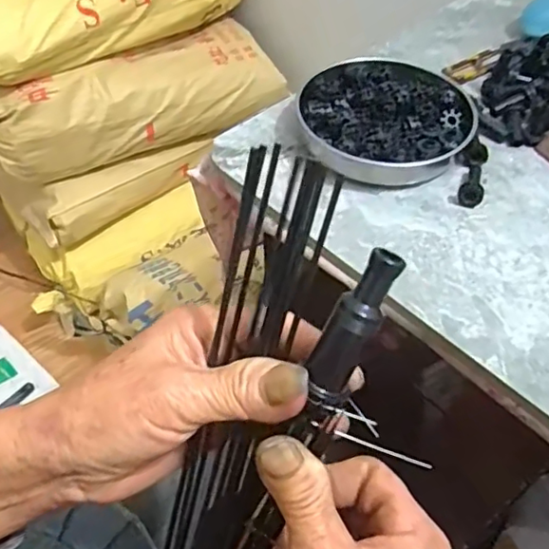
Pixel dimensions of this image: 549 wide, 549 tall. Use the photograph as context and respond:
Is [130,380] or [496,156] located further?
[496,156]

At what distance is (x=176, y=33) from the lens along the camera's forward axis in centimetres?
121.9

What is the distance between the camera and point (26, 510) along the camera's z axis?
25.3 cm

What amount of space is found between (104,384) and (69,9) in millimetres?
934

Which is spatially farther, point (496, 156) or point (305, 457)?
point (496, 156)

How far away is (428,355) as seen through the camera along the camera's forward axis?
1032mm

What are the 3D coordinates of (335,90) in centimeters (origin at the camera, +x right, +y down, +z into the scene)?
(5.2, -15.5, 50.6)

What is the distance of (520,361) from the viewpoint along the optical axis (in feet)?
1.20

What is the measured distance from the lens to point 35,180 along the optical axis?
1134mm

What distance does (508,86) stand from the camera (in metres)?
0.53

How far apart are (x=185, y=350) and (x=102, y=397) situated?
39 mm

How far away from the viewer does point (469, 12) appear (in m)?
0.64

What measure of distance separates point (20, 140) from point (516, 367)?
0.93 meters

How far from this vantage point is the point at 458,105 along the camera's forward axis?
0.49 metres

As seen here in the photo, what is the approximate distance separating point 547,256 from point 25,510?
14.09 inches

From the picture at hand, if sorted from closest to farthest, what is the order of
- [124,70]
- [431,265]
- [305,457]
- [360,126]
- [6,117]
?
[305,457], [431,265], [360,126], [6,117], [124,70]

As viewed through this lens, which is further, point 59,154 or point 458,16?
point 59,154

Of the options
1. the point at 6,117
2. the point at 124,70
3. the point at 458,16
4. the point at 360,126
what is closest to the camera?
the point at 360,126

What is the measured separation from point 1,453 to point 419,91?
1.381 ft

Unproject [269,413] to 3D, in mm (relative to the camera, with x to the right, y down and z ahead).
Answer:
(-2, 54, 231)

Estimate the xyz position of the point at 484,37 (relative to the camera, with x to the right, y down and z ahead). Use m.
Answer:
(0.213, -0.240, 0.610)

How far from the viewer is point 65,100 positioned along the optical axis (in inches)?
40.90

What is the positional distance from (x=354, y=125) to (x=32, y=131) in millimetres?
744
